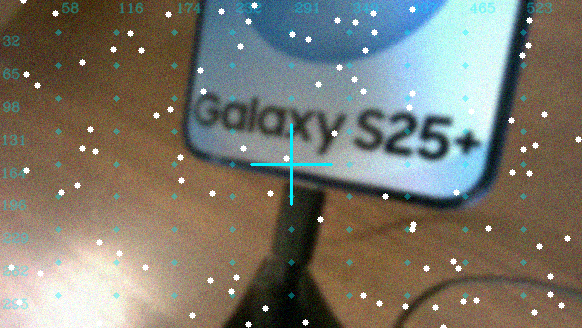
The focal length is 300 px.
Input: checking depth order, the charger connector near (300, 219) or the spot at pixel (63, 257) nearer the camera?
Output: charger connector near (300, 219)
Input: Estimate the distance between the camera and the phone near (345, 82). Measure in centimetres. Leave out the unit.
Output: 6.7
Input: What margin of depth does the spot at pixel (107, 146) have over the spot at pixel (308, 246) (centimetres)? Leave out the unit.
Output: 34.4
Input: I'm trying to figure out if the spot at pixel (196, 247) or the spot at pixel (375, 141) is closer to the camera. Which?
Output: spot at pixel (375, 141)
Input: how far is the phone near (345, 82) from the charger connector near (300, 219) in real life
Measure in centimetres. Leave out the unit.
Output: 3.8
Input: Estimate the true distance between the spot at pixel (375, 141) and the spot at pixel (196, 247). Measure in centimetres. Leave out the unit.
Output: 31.6
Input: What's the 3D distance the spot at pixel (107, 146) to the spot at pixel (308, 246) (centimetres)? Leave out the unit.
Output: 43.9
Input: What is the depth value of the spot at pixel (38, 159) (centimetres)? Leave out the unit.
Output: 45.1
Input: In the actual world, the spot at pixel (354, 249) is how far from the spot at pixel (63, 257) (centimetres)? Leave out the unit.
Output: 36.5
